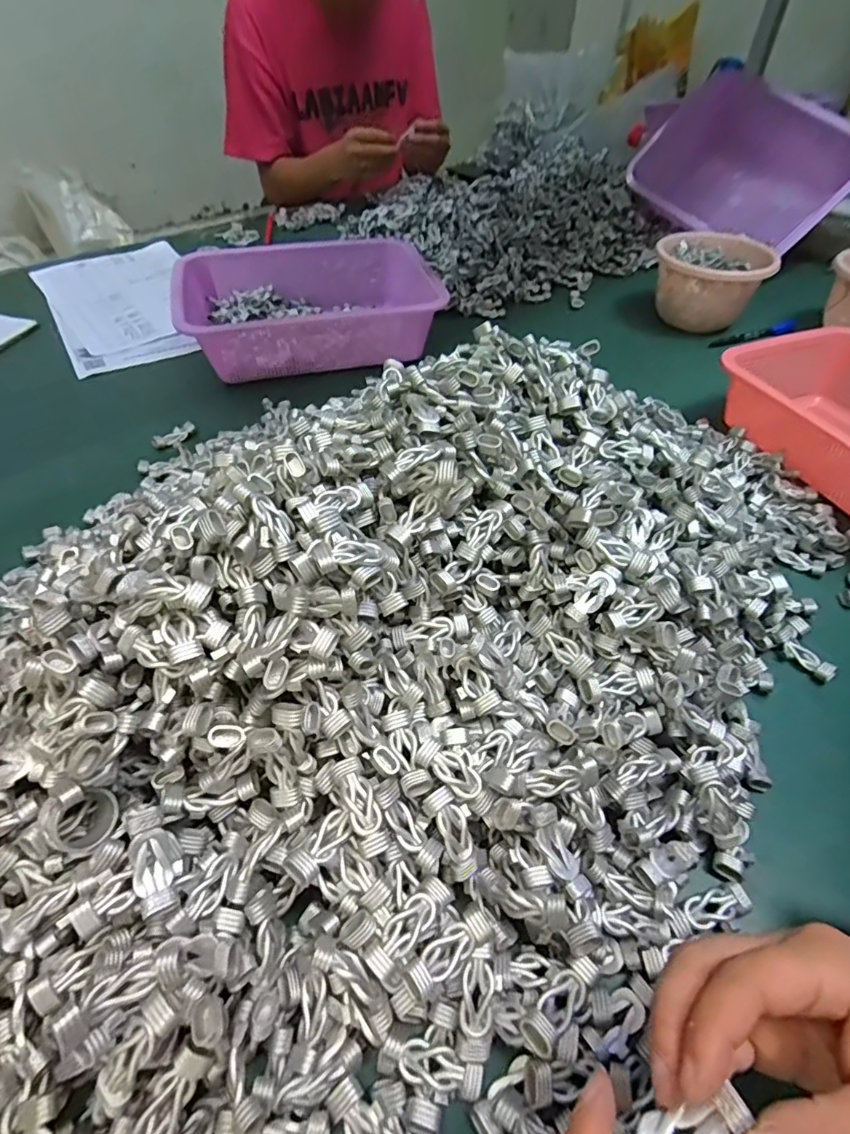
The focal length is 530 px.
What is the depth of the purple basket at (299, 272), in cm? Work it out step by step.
Edges: (171, 321), (449, 293)
Physical span ≈ 35.2 cm
Apparent span = √((449 − 171)² + (321 − 293)²) = 279 px
Depth = focal length × physical span ÷ apparent span = 530 × 35.2 ÷ 279 = 66.9 cm
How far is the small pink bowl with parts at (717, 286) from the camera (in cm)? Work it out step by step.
Edges: (657, 268), (780, 268)
Physical span ≈ 16.9 cm
Apparent span = 780 − 657 = 123 px
Depth = focal length × physical span ÷ apparent span = 530 × 16.9 ÷ 123 = 72.8 cm
